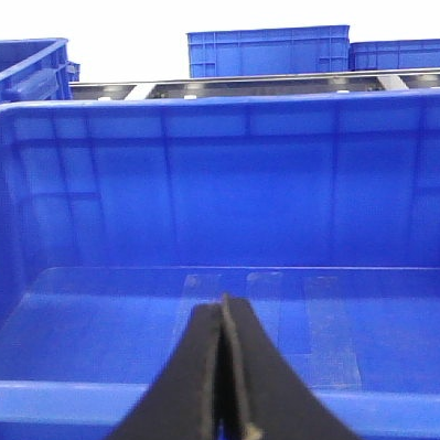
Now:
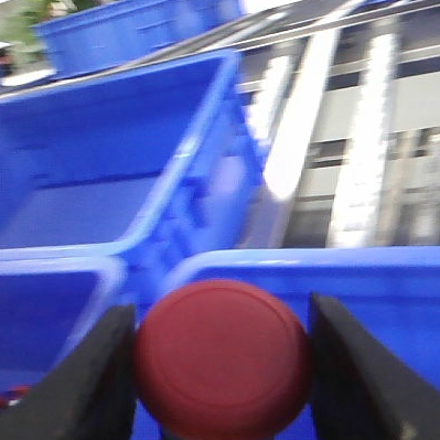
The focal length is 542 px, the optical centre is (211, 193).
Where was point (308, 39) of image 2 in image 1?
[132, 87]
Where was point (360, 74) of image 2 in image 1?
hidden
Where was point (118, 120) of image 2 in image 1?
out of view
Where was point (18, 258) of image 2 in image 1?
out of view
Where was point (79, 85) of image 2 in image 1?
out of view
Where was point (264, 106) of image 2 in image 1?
hidden
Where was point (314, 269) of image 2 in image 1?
[104, 109]
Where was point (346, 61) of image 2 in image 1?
hidden
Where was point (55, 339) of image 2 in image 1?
out of view
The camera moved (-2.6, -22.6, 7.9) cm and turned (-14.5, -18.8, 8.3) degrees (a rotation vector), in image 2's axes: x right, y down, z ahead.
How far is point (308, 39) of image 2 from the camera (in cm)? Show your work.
Match in image 1: (132, 87)
Lens distortion: small
Without the rotation = (132, 87) rotated by (14.5, 18.8, -8.3) degrees = (286, -67)
Parallax in y = -67 - 39 = -106 px
Pixels from centre = -67 - 193 = -260 px
Depth = (focal length · move down - pixels from centre · move ahead) / parallax = (542 · (-22.6) - (-260) · 7.9) / (-106) = (-12249.2 - (-2054)) / (-106) = -10195.2 / (-106) = 96.2 cm
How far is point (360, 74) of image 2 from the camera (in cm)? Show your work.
Match in image 1: hidden, so can't triangulate
Depth by eye ≈ 91.9 cm
